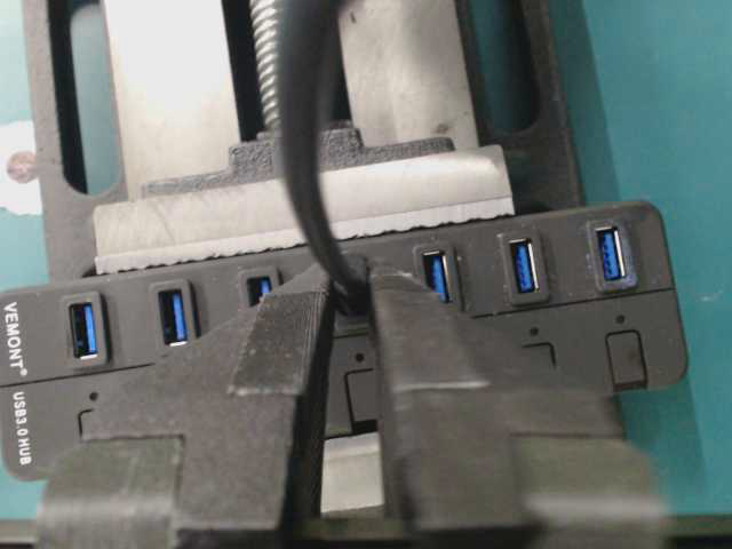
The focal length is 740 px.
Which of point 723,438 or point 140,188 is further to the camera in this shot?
point 723,438

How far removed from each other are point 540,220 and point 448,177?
0.95 inches

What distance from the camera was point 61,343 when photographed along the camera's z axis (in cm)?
17.4

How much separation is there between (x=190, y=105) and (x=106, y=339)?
7.1 centimetres

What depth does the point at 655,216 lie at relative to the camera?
177 mm

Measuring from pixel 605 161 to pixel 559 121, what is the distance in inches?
0.85

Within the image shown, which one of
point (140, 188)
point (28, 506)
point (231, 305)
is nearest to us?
point (231, 305)

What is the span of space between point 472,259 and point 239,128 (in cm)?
7.7

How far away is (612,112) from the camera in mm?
234

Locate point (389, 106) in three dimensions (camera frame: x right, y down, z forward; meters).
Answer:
(0.008, -0.049, 0.206)

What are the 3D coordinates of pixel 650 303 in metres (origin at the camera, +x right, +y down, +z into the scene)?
(0.068, 0.005, 0.175)

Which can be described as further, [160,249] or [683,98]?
[683,98]

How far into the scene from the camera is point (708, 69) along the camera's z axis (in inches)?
9.22

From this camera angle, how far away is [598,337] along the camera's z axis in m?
0.17

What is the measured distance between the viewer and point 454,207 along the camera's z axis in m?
0.18

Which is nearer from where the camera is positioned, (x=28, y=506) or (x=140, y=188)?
(x=140, y=188)

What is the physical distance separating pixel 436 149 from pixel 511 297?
41mm

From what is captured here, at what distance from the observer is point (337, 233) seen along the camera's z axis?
0.581 feet

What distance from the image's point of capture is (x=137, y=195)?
0.20 m

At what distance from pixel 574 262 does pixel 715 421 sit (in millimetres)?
89

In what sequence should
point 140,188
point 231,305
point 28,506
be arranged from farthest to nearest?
point 28,506 > point 140,188 > point 231,305

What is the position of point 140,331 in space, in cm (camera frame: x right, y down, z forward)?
(-5.2, 1.1, 17.4)

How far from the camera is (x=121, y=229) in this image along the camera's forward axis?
0.582 ft
